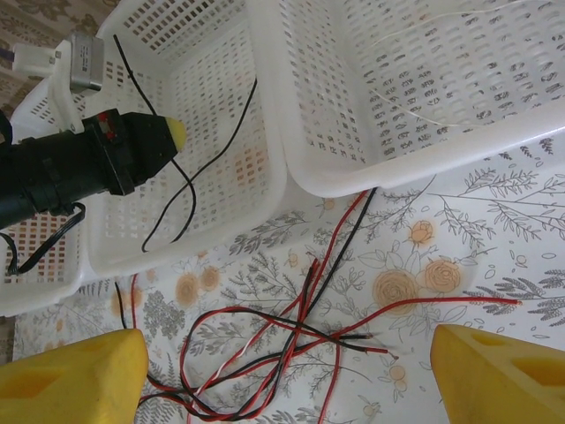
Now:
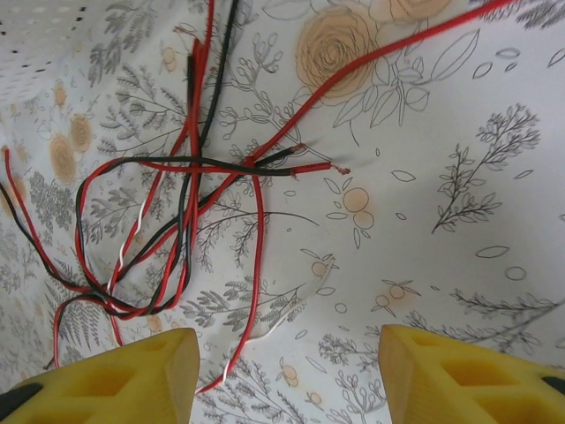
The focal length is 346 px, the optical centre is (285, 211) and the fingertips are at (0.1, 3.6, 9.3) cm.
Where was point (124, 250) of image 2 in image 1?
[223, 367]
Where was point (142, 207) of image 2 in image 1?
[248, 341]
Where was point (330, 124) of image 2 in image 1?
[387, 327]
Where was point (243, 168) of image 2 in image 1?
[331, 338]
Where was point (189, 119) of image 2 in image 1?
[301, 299]
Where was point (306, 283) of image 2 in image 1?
[358, 418]
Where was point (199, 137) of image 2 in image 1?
[306, 311]
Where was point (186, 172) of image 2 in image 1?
[292, 330]
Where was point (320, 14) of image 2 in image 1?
[389, 271]
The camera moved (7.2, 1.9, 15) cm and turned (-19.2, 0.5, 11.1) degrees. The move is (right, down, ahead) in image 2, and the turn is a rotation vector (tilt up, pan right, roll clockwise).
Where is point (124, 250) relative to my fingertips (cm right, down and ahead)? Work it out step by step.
Same point in image 1: (223, 367)
Lens distortion: small
With the camera's turn undone = (223, 367) rotated by (19.2, -0.5, -11.1) degrees = (243, 251)
Shift in x = 243 - 124 = 119 px
Pixels from centre = 243 - 285 = -42 px
Depth = (focal length * move right - pixels from centre * move ahead) / shift = (346 * 7.2 - (-42) * 15) / 119 = (2491.2 - (-630)) / 119 = 3121.2 / 119 = 26.2 cm
Right of the camera = (x - centre x) * depth / focal length = (124 - 285) * 26.2 / 346 = -12.2 cm
Down from the camera = (y - centre y) * depth / focal length = (250 - 211) * 26.2 / 346 = 3.0 cm
Offset = (right, down, depth) - fingertips = (-12.2, 3.0, 26.2) - (0.1, 3.6, 9.3) = (-12.3, -0.6, 16.9) cm
Would closing now pinch that exact spot? no
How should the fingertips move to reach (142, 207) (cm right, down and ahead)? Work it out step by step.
Same point in image 1: (248, 341)
Lens distortion: small
With the camera's turn undone = (248, 341) rotated by (19.2, -0.5, -11.1) degrees = (261, 225)
Shift in x = 261 - 142 = 119 px
Pixels from centre = 261 - 285 = -24 px
Depth = (focal length * move right - pixels from centre * move ahead) / shift = (346 * 7.2 - (-24) * 15) / 119 = (2491.2 - (-360)) / 119 = 2851.2 / 119 = 24.0 cm
Right of the camera = (x - centre x) * depth / focal length = (142 - 285) * 24.0 / 346 = -9.9 cm
Down from the camera = (y - centre y) * depth / focal length = (207 - 211) * 24.0 / 346 = -0.3 cm
Offset = (right, down, depth) - fingertips = (-9.9, -0.3, 24.0) - (0.1, 3.6, 9.3) = (-10.0, -3.9, 14.7) cm
Would closing now pinch that exact spot? no
